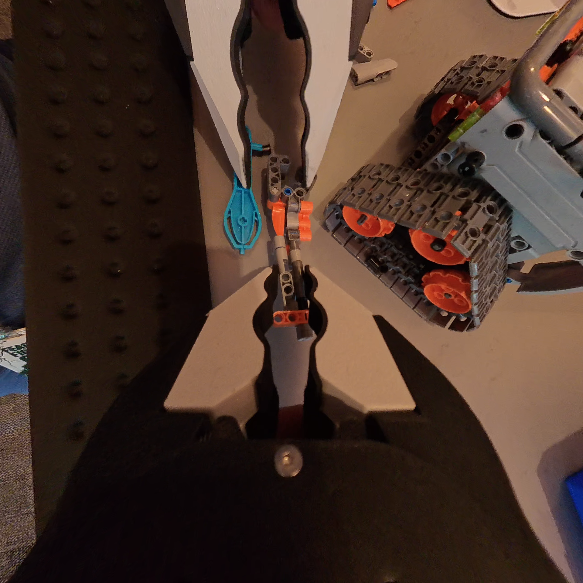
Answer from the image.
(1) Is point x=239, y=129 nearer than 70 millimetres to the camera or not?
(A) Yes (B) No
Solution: B
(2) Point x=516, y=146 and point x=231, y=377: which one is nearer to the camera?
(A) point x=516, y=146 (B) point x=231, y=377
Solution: B
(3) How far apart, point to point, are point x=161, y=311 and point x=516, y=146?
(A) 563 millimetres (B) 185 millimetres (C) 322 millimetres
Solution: B
